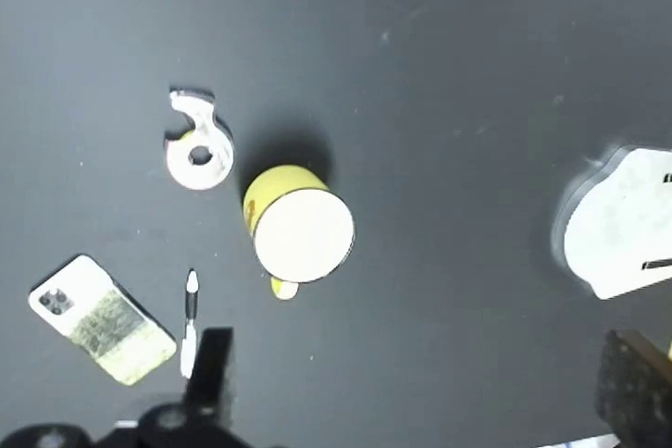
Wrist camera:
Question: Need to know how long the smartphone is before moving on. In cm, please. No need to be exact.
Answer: 15

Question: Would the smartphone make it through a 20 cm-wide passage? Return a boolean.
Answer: True

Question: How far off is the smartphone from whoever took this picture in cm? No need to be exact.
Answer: 69

